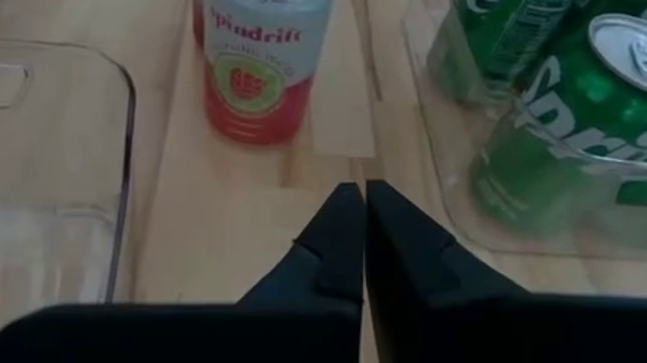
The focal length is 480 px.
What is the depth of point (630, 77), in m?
0.20
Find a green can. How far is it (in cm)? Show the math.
Pixel: (615, 91)
Edges: (534, 75), (615, 158)
Apparent size = sqrt((615 - 534)**2 + (158 - 75)**2) = 116 px
Physical size ~ 5.3 cm
Distance = focal length * physical size / apparent size = 480 * 5.3 / 116 = 21.9 cm
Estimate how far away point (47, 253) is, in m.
0.24
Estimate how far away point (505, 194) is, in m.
0.27
